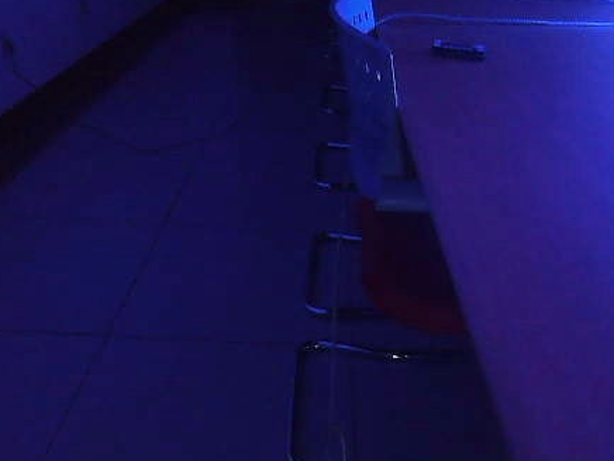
1. Please determine how far apart the spot at (568,291) and the floor near (107,302) are. I need it in m.
1.46 meters.
2. Please determine how far apart the spot at (133,358) and the spot at (234,141) are. I need it in m.
1.41 meters.
3. Please determine how far apart the spot at (69,410) and the spot at (35,182) are. I need it in m.
1.23 meters.
4. Please determine how far apart the spot at (161,220) and the spot at (17,240) are. I need it in m.
0.42 meters.
5. What's the camera depth reading for the floor near (107,302)? I need it in m.
1.69 meters.
